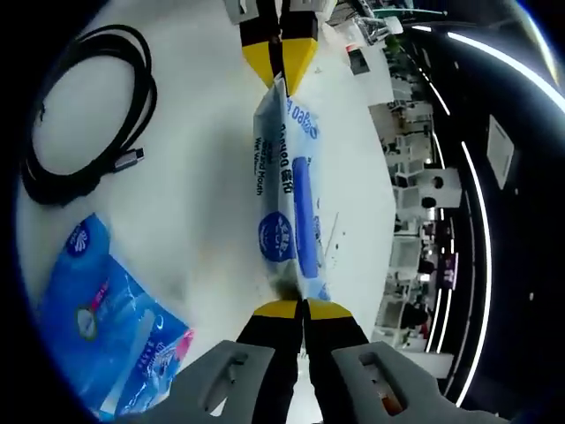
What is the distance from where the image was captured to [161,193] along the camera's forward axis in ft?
0.357

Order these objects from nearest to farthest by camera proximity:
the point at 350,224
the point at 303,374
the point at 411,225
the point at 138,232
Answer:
the point at 138,232
the point at 303,374
the point at 350,224
the point at 411,225

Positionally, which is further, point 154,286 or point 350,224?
point 350,224

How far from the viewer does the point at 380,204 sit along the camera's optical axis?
60.8 centimetres

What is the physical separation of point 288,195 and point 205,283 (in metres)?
0.105

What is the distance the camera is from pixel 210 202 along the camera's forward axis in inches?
5.62

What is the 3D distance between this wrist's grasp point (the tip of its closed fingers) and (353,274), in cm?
30.9

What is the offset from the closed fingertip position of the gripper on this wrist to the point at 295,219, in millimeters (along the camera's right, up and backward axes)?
(-14, 52, 15)

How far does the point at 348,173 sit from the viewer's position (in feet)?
1.215

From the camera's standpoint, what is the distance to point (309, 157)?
0.427ft

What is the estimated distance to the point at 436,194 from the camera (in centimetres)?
406.1

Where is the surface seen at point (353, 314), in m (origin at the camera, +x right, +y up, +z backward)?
(0.142, -0.260, -0.428)

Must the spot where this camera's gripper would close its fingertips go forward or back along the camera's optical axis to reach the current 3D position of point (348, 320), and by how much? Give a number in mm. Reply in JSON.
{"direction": "back", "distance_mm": 50}

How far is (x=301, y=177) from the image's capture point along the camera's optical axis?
0.390 feet

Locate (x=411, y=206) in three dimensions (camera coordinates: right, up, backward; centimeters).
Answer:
(180.9, 13.5, -263.1)

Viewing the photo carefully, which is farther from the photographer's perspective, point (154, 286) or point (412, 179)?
point (412, 179)

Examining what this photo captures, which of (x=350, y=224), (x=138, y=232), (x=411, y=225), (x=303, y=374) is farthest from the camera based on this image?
(x=411, y=225)

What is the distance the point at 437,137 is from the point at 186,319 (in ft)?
19.272

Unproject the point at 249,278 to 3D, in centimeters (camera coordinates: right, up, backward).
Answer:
(-5.0, -6.4, -17.5)

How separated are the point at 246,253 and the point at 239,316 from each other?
0.067 metres

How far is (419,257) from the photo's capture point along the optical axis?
7.479 feet

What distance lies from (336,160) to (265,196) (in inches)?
10.02

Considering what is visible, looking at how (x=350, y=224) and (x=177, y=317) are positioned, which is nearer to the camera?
(x=177, y=317)

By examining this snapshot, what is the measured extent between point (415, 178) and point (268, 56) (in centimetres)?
350.6

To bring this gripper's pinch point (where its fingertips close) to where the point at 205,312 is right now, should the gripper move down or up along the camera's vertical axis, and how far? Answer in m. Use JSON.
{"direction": "down", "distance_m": 0.030}

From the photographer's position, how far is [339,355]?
0.052 metres

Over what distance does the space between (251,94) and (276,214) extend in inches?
5.91
